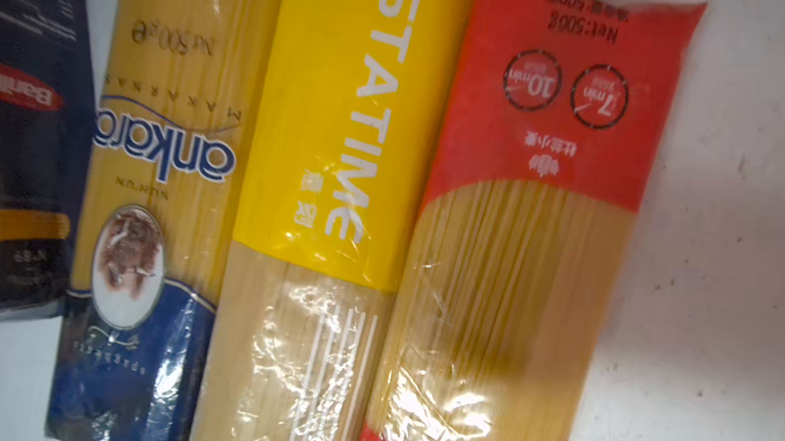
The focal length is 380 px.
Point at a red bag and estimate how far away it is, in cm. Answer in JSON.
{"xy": [543, 190], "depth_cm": 15.0}
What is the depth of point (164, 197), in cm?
18.3
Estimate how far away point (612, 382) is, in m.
0.167
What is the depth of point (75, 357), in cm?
19.3
